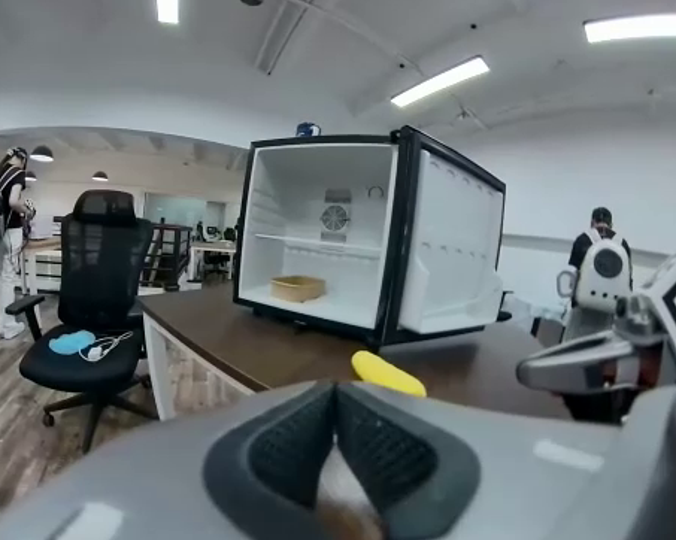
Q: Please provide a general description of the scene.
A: The photo shows an indoor workspace with white walls, ceiling lights and a wooden-looking floor. A small refrigerator with its door open stands on a dark brown tabletop, near a yellow object, and a black office chair is on the left. Two people are visible in the background, one on each side.
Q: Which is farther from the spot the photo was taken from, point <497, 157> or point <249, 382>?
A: point <497, 157>
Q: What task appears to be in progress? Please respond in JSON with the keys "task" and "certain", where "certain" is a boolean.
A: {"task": "possibly moving an item into or out of an open appliance on a table", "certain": false}
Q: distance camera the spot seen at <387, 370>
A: 34.1 centimetres
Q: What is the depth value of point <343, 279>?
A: 74.3 centimetres
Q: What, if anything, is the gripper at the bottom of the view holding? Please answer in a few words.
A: Nothing that can be clearly seen.
